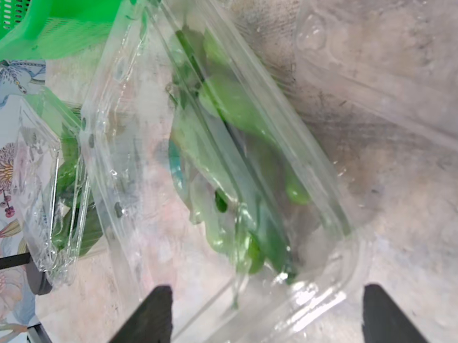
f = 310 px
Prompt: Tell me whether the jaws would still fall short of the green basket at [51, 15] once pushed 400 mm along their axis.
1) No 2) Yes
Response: 1

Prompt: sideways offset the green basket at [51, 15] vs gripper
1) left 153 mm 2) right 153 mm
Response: 1

